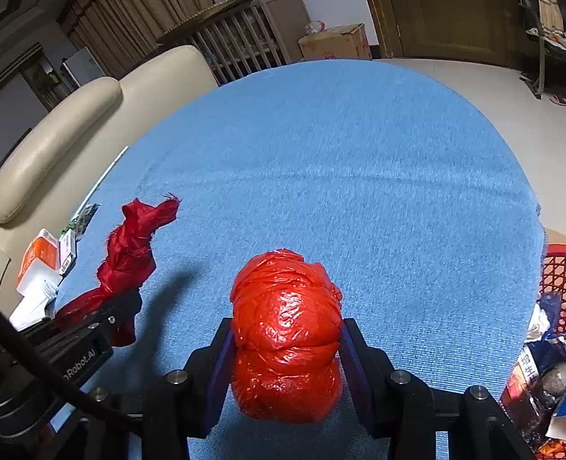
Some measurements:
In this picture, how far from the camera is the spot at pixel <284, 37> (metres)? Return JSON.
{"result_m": 1.690}
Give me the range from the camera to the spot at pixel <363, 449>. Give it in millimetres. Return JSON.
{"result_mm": 117}
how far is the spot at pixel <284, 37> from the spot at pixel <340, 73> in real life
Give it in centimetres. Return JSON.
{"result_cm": 167.3}
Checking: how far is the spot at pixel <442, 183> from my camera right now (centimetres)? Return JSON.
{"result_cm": 21.8}
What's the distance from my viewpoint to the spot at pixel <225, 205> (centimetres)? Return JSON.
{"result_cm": 30.7}
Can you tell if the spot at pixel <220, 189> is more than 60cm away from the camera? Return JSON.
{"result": false}
